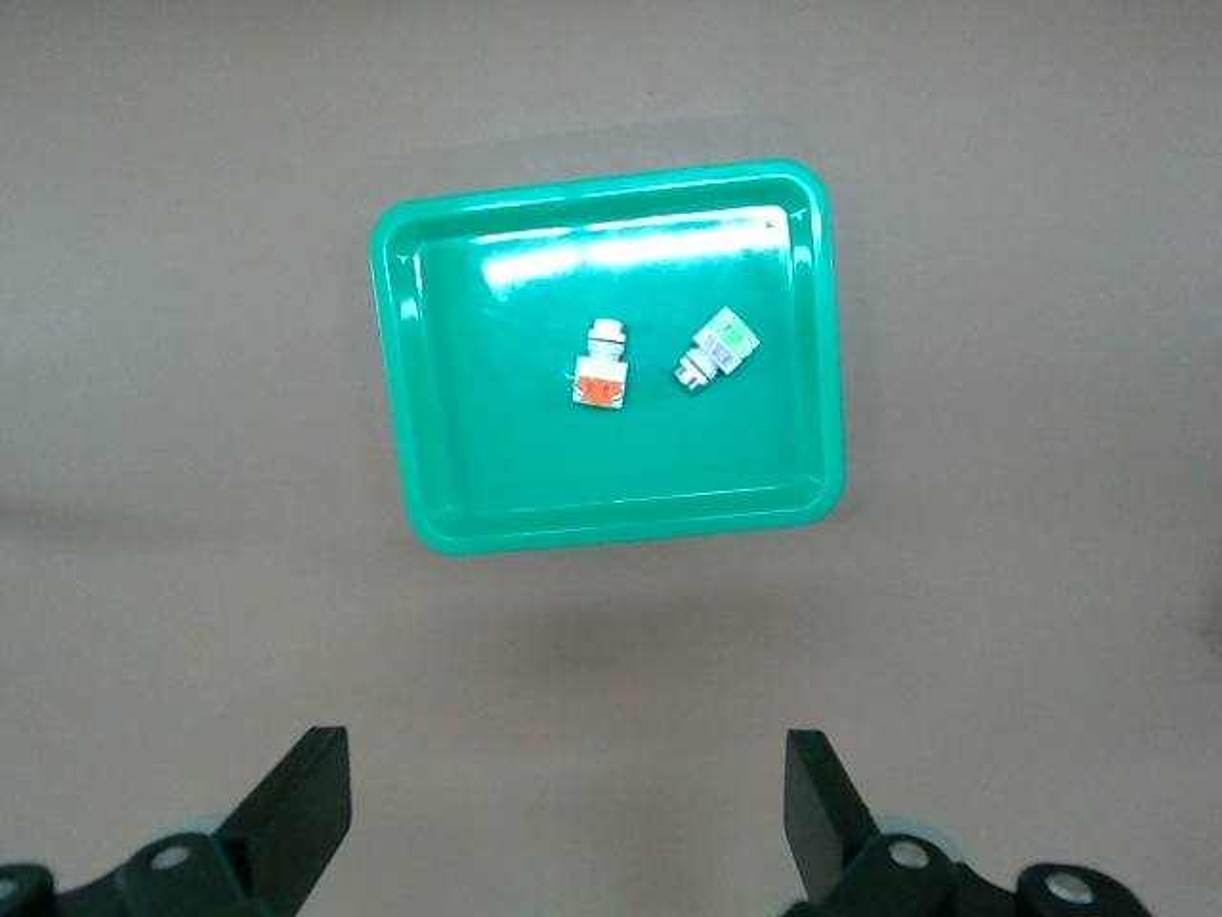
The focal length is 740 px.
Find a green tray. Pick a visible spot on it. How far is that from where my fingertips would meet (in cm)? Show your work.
Where the fingertips would meet: pixel (570, 746), depth: about 16.4 cm
Green tray: pixel (493, 281), depth: about 56.4 cm
Forward = object depth - fingertip depth = 56.4 - 16.4 = 40.0 cm
Right of the fingertips: about -8.4 cm
Down from the fingertips: about -20.3 cm
Straight-line distance = sqrt(forward^2 + right^2 + down^2) = sqrt(40.0^2 + (-8.4)^2 + (-20.3)^2) = 45.6 cm
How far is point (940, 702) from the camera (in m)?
0.60
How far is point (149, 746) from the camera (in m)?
0.64
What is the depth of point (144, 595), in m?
0.61
